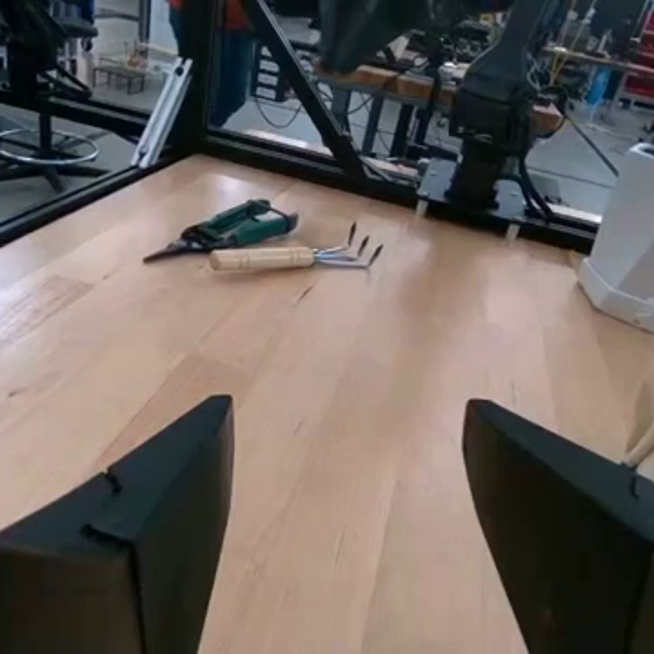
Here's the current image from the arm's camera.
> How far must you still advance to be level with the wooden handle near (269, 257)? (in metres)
0.381 m
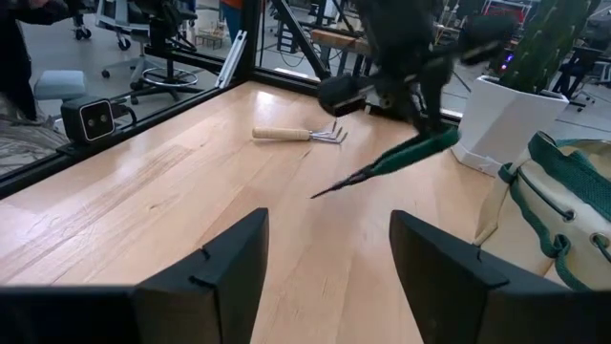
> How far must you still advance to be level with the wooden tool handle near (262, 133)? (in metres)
0.365 m
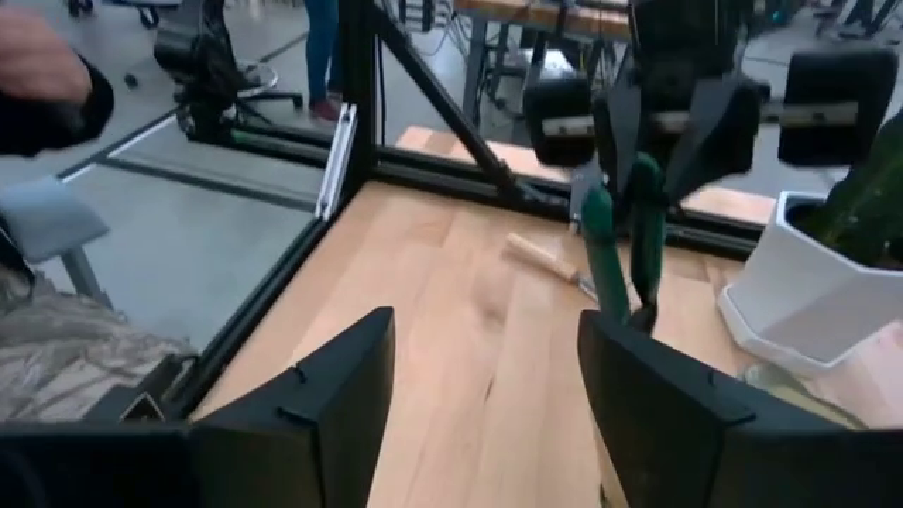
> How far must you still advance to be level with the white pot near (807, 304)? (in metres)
0.275 m
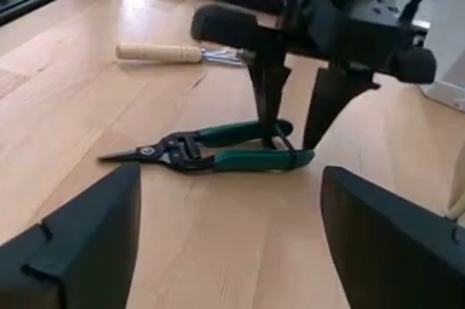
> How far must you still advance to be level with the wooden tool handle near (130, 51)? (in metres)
0.365 m
